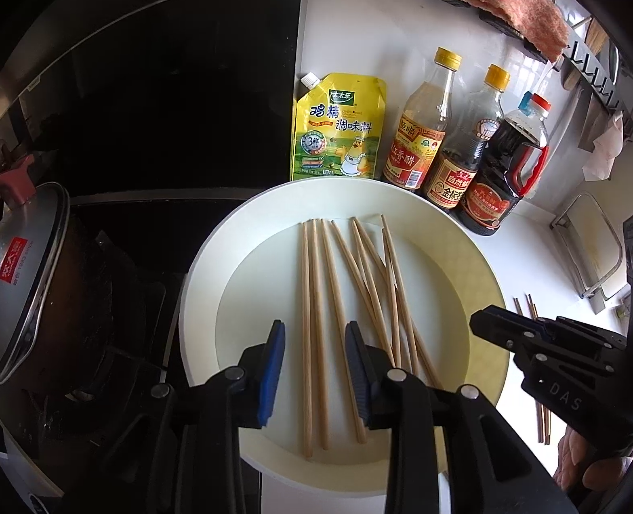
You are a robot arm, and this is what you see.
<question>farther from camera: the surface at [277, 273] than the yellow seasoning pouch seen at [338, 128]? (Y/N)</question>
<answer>N</answer>
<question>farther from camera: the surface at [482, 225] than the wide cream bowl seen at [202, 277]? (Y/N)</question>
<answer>Y</answer>
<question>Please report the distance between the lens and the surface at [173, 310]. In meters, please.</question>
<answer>Around 0.230 m.</answer>
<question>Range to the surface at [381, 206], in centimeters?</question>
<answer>27.8 cm or so.</answer>
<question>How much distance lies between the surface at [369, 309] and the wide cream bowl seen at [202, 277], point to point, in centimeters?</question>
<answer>Just about 15.4 cm.</answer>
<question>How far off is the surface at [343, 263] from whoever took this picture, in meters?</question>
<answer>It's about 0.260 m away.</answer>
